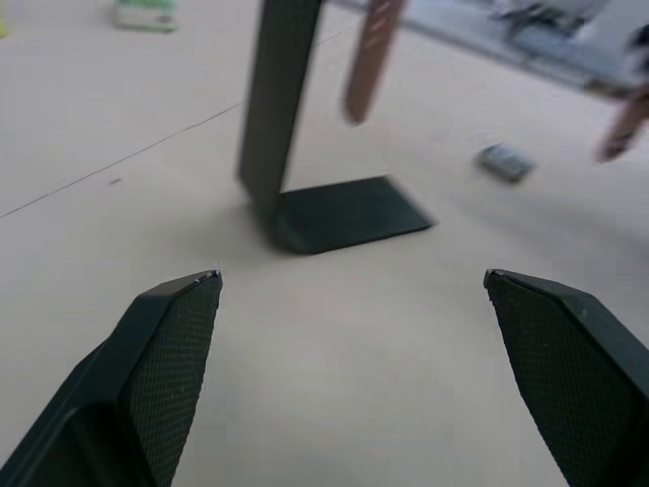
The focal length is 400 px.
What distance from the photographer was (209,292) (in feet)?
0.315

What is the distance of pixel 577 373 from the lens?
6.8 cm

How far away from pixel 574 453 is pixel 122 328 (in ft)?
0.264

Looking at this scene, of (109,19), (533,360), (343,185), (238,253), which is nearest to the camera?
(533,360)

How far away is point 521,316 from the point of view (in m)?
0.087

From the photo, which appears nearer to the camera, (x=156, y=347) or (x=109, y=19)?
(x=156, y=347)

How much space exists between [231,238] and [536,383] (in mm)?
170

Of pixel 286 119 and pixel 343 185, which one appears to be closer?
pixel 286 119

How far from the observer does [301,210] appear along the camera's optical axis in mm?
249

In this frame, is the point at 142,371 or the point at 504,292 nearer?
the point at 142,371

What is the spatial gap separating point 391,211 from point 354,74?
0.114 meters

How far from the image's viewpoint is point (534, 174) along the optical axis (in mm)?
366

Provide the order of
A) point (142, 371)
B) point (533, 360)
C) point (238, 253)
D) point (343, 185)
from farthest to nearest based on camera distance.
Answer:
point (343, 185) > point (238, 253) > point (533, 360) > point (142, 371)

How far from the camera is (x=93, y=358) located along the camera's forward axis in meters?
0.062

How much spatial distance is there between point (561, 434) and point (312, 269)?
0.503ft

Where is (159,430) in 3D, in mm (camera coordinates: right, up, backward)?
(-27, -31, -65)

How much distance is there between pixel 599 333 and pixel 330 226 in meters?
0.185

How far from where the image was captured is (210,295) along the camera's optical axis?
0.318 ft

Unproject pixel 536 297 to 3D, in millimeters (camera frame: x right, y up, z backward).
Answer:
(43, -11, -80)

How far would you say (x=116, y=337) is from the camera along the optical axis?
65mm

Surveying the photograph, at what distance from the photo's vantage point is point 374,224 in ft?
0.835

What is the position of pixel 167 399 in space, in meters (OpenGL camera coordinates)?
(-0.027, -0.027, -0.069)

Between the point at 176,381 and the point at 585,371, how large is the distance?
0.232 ft
